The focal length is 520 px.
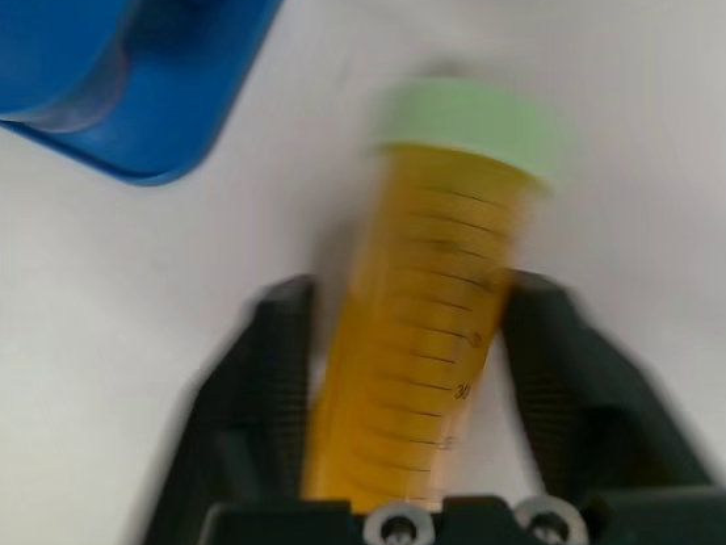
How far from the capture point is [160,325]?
0.119 m

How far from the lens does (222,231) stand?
119 mm

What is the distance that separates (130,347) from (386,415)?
0.064 metres

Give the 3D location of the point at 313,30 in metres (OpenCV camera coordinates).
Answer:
(-0.011, -0.054, 0.115)

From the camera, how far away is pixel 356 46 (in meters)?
0.115

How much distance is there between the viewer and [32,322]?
0.396 ft

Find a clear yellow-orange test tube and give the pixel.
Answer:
[428, 318]

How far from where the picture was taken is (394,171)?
0.316 ft

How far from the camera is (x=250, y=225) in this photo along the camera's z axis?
0.118m

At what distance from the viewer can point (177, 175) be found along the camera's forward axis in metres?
0.118

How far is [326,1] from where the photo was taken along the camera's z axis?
0.374 ft

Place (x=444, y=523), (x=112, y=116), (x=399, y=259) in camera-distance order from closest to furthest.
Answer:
(x=444, y=523)
(x=399, y=259)
(x=112, y=116)

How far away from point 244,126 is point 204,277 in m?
0.036

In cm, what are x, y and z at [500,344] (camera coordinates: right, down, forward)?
(2.7, 1.4, 10.2)

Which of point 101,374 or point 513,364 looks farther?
point 101,374

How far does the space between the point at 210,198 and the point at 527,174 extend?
0.069 m

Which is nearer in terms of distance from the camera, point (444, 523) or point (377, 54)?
point (444, 523)
